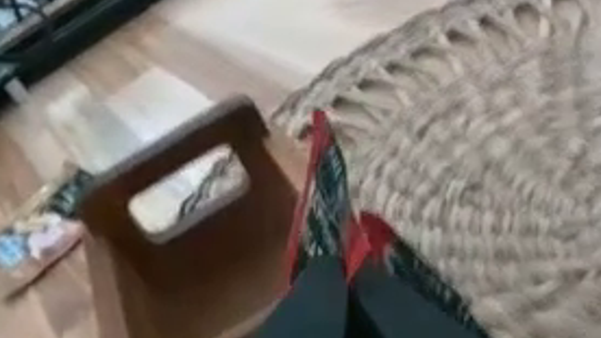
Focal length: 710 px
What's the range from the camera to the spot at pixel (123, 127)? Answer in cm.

41.6

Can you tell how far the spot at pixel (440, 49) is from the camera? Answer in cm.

33.6

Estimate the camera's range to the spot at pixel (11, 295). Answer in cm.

32.9

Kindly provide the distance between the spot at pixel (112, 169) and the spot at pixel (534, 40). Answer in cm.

19.2

